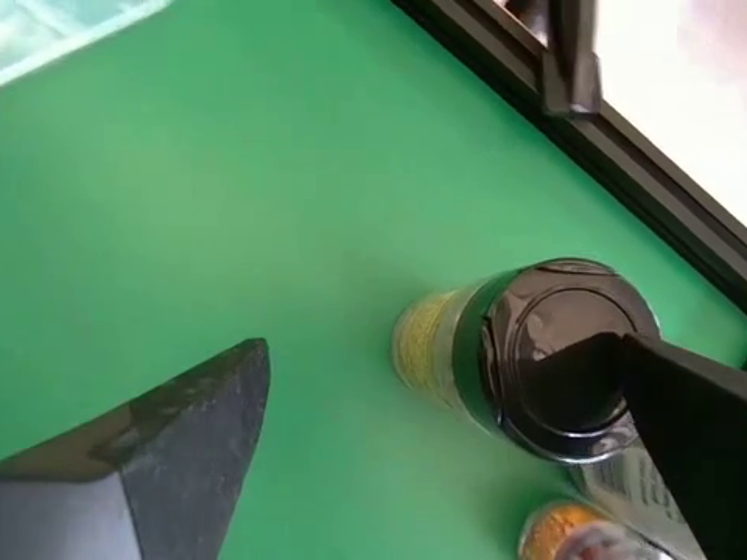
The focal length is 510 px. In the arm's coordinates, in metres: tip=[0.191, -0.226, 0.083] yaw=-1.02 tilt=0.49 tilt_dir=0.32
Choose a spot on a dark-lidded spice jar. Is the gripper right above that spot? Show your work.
Dark-lidded spice jar: pixel (486, 335)
Going straight down, the gripper lands at: (400, 356)
Gap right in the picture ~ 0.011 m
Gap up in the picture ~ 0.006 m
Picture right, in the arm's axes = (cos(yaw), sin(yaw)) = (cos(-1.02), sin(-1.02)) = (0.523, -0.852)
Picture up, in the arm's axes = (-sin(yaw), cos(yaw)) = (0.852, 0.523)
Move = gap right * picture right + gap up * picture up = 0.011 * (0.523, -0.852) + 0.006 * (0.852, 0.523) = (0.011, -0.006) m
New position = tip + move = (0.191, -0.226) + (0.011, -0.006) = (0.202, -0.232) m
Length of the move = sqrt(0.011**2 + (-0.006)**2) = 0.013 m
Lined up (within 0.02 m)? 0.013 < 0.02, so yes
